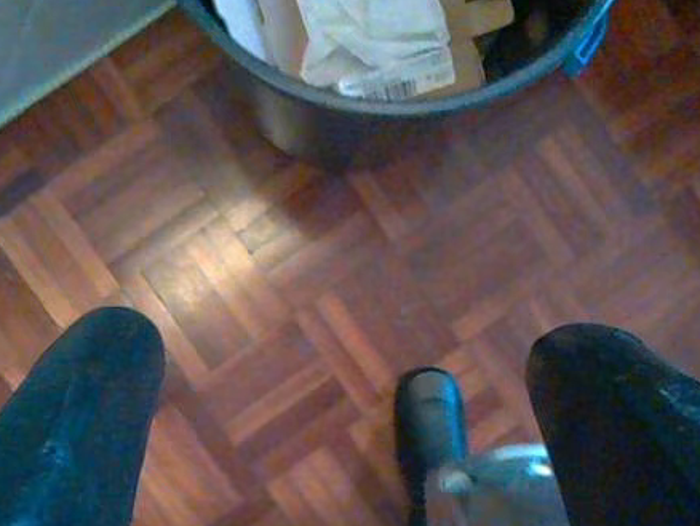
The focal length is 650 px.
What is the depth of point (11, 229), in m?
0.63
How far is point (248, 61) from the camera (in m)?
0.37
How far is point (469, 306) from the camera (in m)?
0.64
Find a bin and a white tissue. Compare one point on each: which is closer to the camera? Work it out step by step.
Bin: at (556, 40), depth ≈ 38.2 cm
White tissue: at (374, 24), depth ≈ 47.2 cm
Compare the depths: 38.2 < 47.2
Answer: bin
